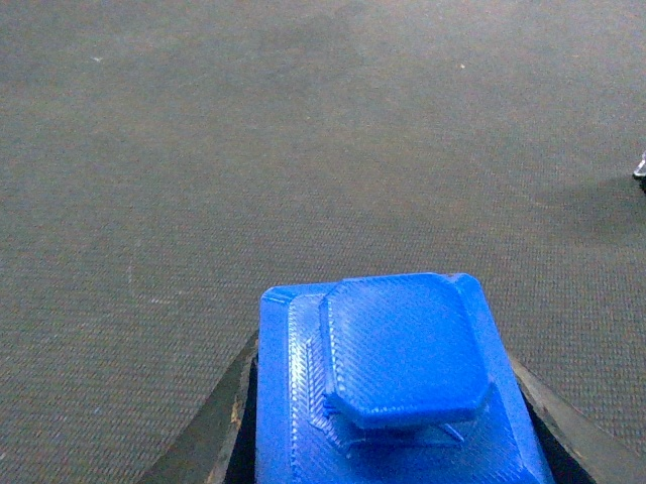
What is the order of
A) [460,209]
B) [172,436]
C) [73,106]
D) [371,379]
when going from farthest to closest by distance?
[73,106] → [460,209] → [172,436] → [371,379]

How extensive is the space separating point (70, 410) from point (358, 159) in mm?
185

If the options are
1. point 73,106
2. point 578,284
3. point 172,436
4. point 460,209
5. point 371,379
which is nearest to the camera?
point 371,379

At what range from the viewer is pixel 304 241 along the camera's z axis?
0.199m

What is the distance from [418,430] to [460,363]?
12 millimetres

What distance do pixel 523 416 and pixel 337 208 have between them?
0.513ft

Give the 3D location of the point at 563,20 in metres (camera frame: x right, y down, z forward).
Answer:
(0.225, -0.226, 0.395)

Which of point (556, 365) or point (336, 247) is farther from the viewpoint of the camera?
point (336, 247)

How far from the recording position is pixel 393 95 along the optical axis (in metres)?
0.296

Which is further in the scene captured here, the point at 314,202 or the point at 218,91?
the point at 218,91

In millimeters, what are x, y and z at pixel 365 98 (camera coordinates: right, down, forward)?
(24, -111, 294)

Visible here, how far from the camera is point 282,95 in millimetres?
296

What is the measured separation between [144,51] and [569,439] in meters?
0.396

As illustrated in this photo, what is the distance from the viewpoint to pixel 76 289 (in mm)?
180

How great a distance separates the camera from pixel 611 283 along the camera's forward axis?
7.16 inches

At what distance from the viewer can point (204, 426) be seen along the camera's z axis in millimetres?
69

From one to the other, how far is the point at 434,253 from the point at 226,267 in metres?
0.098

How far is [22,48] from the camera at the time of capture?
0.339 meters

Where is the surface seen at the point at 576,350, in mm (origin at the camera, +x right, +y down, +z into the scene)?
(96, 39, 160)

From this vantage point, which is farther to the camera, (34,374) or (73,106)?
(73,106)

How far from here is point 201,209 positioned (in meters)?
0.215

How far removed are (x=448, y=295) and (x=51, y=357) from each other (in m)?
0.160

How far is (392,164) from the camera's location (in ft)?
0.789
